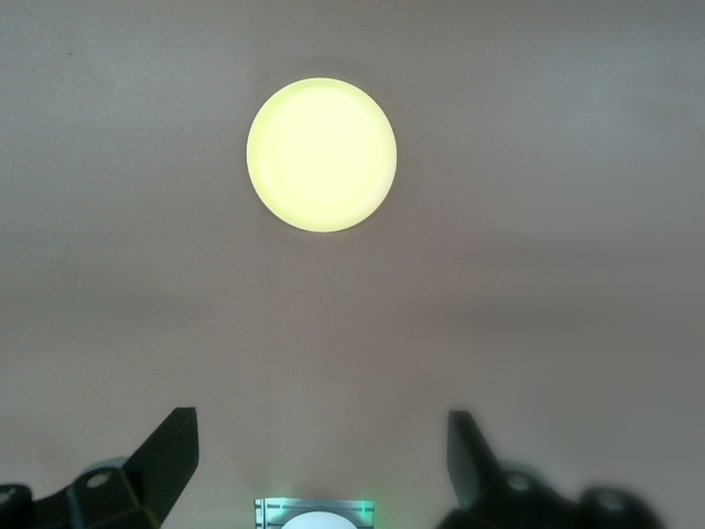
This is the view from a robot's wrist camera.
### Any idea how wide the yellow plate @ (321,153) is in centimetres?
about 18.8 cm

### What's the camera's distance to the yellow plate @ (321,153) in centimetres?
about 54.0 cm

